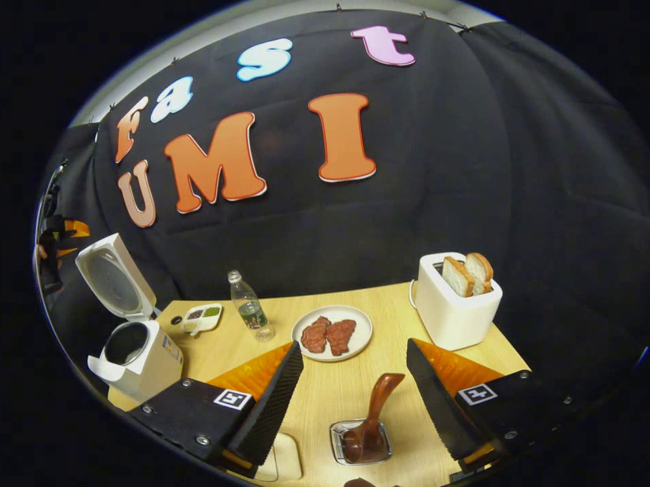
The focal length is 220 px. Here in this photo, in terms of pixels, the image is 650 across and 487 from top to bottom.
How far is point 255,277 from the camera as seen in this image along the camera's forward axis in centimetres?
73.3

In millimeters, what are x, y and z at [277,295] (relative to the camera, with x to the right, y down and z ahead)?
(-174, 214, 758)

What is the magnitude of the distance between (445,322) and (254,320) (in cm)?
42.1

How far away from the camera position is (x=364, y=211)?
0.615 m

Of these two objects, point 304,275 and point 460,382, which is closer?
point 460,382

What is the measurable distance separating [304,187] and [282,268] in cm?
30.4

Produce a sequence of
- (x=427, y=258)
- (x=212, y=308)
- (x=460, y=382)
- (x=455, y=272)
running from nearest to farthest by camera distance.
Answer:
(x=460, y=382)
(x=455, y=272)
(x=427, y=258)
(x=212, y=308)

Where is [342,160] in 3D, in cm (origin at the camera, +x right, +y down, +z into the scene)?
(4.3, -26.1, 56.3)

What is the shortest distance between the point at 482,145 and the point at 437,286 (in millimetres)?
548

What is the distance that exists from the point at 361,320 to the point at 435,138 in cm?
61.6

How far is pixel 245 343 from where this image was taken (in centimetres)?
50.8

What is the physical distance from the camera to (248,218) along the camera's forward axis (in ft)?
2.117

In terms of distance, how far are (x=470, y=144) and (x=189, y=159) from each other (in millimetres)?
897

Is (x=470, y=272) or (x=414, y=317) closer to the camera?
(x=470, y=272)

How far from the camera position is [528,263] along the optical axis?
0.476 metres

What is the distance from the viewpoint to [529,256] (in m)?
0.469

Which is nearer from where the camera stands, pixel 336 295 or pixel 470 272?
pixel 470 272

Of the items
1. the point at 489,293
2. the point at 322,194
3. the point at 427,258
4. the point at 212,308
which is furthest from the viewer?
the point at 212,308

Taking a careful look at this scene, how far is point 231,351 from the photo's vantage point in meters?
0.481

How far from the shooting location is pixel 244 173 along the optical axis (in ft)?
1.930

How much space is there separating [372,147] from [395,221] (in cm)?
25.8

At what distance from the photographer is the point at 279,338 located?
51.4 centimetres

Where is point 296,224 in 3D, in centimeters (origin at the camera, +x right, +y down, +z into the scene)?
(-8.6, -6.5, 64.4)
